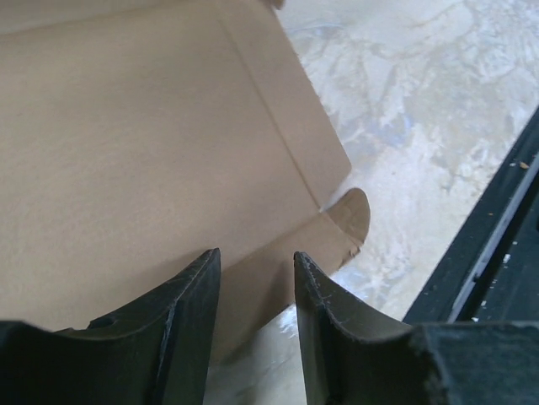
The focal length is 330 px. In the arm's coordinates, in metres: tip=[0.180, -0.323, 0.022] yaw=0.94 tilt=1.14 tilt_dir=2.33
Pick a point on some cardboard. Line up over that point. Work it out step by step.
Cardboard: at (167, 134)
Where the gripper would land: (249, 261)
Error right in the picture ~ -0.043 m
Error up in the picture ~ 0.056 m
Picture right, in the arm's axes = (cos(yaw), sin(yaw)) = (cos(0.94), sin(0.94)) = (0.590, 0.808)
Picture up, in the arm's axes = (-sin(yaw), cos(yaw)) = (-0.808, 0.590)
Move = error right * picture right + error up * picture up = -0.043 * (0.590, 0.808) + 0.056 * (-0.808, 0.590) = (-0.071, -0.002) m
Goal = tip + move = (0.180, -0.323) + (-0.071, -0.002) = (0.109, -0.325) m
Length of the move = sqrt((-0.071)**2 + (-0.002)**2) = 0.071 m
Lined up to begin with (within 0.02 m)? 0.071 >= 0.02, so no
